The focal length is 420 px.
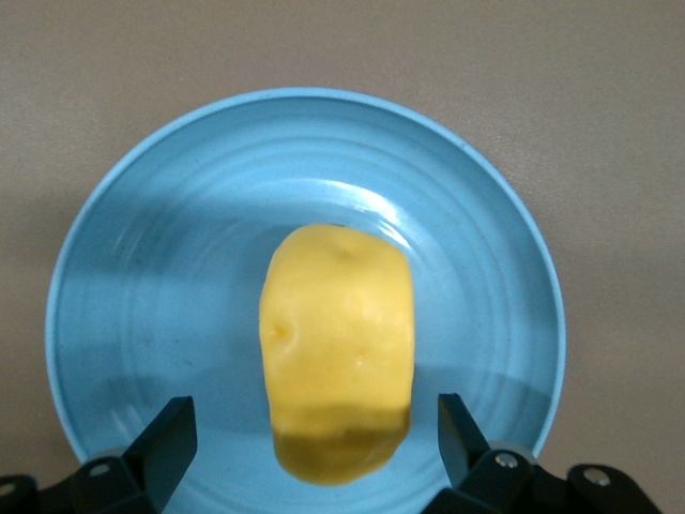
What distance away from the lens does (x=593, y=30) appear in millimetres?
163

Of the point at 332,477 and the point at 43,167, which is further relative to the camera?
the point at 43,167

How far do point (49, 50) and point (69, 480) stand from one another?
0.159 m

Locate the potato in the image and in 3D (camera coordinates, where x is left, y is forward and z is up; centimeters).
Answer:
[337,359], at (0.2, 13.0, -3.1)

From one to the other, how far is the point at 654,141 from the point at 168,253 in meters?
0.202

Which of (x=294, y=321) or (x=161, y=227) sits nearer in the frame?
(x=294, y=321)

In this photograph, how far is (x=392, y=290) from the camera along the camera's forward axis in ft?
0.441

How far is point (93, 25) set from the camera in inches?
6.41

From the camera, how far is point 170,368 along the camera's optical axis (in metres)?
0.170

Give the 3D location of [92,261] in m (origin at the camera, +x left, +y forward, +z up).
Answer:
(0.096, 0.157, -0.001)

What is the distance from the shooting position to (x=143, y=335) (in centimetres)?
16.8

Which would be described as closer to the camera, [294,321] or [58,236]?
[294,321]

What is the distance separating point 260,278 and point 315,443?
6.6cm

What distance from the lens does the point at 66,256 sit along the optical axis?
0.151 meters

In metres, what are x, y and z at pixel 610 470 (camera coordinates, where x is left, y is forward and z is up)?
(-0.065, 0.100, -0.052)

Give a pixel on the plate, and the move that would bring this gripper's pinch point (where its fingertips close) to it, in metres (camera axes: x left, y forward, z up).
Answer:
(139,290), offset (0.071, 0.001, 0.047)

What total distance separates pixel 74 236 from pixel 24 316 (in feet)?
0.185

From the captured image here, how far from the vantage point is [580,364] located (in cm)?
17.8

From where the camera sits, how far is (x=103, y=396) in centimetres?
16.5
